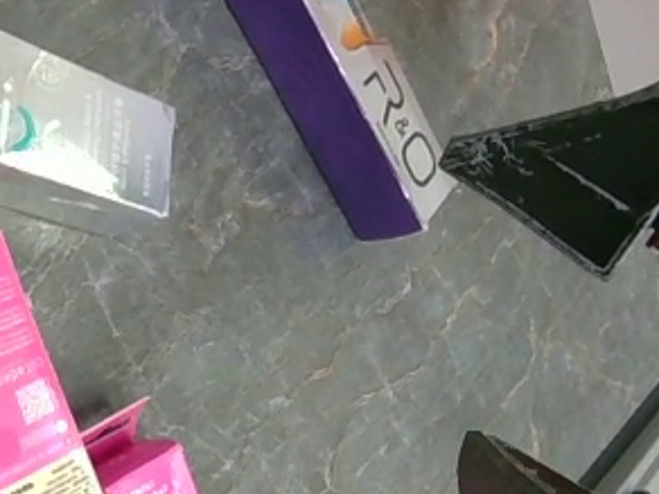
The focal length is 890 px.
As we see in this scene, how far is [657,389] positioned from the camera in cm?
75.3

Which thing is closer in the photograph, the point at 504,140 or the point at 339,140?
the point at 504,140

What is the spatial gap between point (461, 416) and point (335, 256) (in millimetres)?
133

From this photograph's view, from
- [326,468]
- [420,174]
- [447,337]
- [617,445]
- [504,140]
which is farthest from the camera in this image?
[617,445]

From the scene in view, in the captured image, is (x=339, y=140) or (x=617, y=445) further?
(x=617, y=445)

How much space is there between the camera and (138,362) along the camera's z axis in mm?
341

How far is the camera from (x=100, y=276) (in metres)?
0.34

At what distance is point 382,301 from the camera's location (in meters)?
0.47

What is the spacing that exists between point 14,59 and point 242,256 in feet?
0.48

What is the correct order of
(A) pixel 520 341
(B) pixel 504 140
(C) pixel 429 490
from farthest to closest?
(A) pixel 520 341
(C) pixel 429 490
(B) pixel 504 140

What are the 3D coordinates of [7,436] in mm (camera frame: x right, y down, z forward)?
(-98, 57, 256)

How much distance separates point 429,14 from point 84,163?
0.33 meters

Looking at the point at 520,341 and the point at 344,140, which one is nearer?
the point at 344,140

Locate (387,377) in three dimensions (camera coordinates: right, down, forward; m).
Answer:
(0.029, 0.069, 0.463)

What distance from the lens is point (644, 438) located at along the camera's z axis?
2.317 ft

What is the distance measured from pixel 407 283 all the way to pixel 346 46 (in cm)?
13.9

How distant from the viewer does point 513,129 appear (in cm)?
34.2

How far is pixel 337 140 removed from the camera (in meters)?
0.43

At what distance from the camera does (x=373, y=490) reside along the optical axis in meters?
0.44

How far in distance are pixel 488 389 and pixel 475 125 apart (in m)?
0.17

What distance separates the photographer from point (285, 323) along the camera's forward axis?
411 mm

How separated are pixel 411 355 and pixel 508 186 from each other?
16.3 cm

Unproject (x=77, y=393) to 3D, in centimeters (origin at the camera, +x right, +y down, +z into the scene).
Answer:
(-9.3, 5.4, 31.6)
